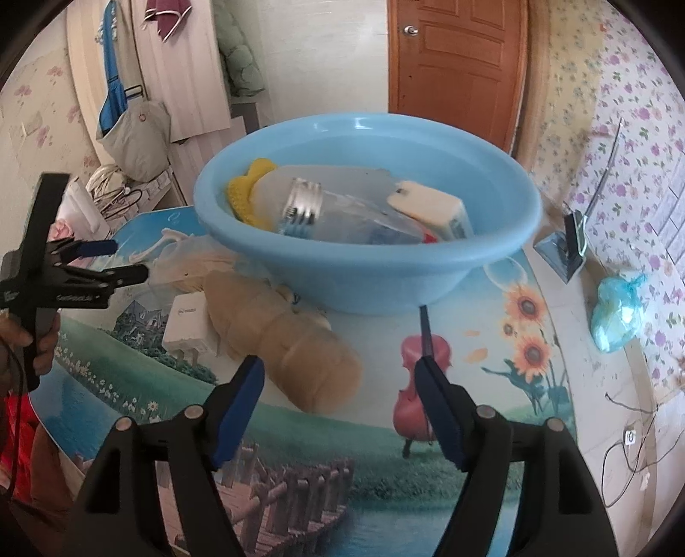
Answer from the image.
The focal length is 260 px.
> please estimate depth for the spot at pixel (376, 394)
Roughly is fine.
Its depth is about 15 cm.
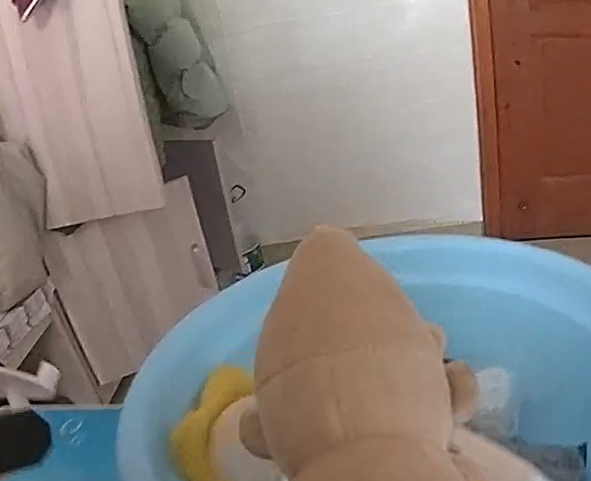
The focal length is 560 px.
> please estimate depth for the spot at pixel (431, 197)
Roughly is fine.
Its depth is about 164 cm.
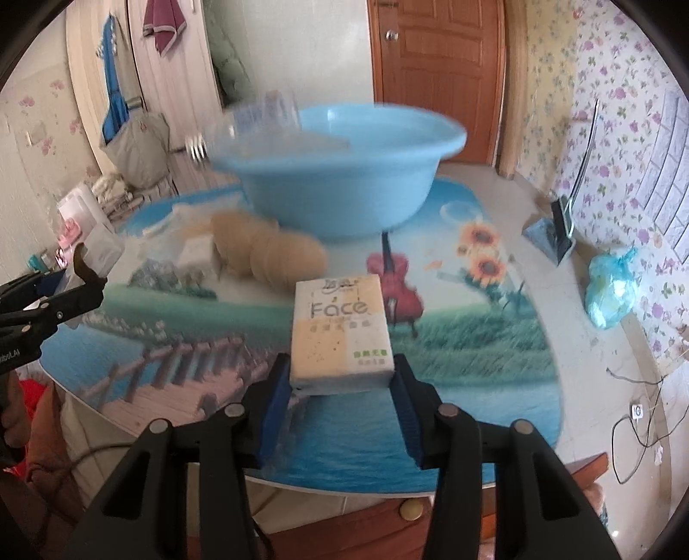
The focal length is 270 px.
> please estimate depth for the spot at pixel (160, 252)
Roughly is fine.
Its depth is about 26 cm.
